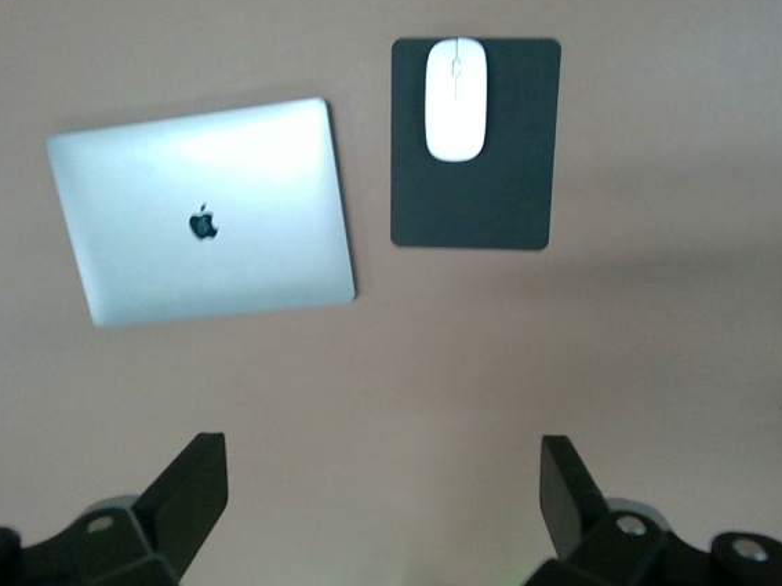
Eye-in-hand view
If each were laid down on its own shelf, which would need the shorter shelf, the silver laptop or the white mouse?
the white mouse
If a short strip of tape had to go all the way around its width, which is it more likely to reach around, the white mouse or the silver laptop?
the white mouse
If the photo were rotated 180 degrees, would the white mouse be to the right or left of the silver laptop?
left
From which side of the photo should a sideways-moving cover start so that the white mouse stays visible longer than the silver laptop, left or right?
left
